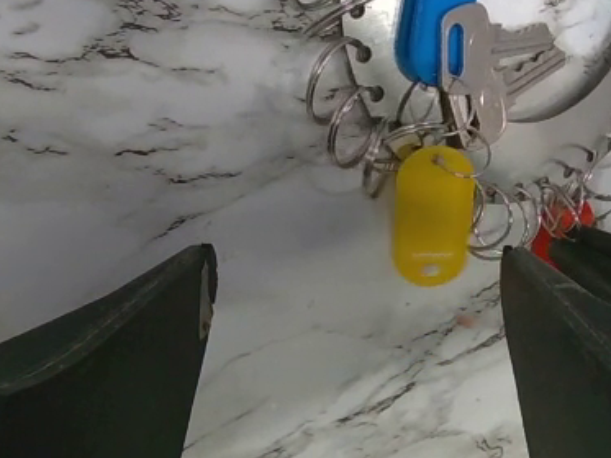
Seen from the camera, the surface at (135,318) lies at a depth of 10.8 cm.
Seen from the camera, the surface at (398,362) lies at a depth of 21.4 cm.
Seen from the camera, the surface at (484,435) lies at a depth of 25.4 cm.
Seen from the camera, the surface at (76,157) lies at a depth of 14.3 cm.
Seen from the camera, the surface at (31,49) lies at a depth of 13.1 cm.
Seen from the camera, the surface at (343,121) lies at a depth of 16.9 cm.
